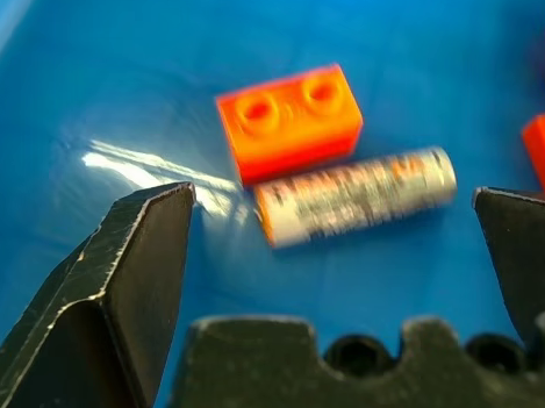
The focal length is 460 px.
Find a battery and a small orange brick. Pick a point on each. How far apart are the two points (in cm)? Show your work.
Battery: at (323, 204), depth ~ 10.4 cm
Small orange brick: at (289, 124), depth ~ 10.3 cm
Gap in the image plane ~ 1.9 cm
Depth gap = 10.4 - 10.3 = 0.1 cm
Total distance = sqrt(gap in the image plane**2 + depth gap**2) = sqrt(1.9**2 + 0.1**2) = 1.9 cm
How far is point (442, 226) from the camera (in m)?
0.117
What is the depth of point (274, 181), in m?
0.119
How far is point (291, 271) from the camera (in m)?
0.110
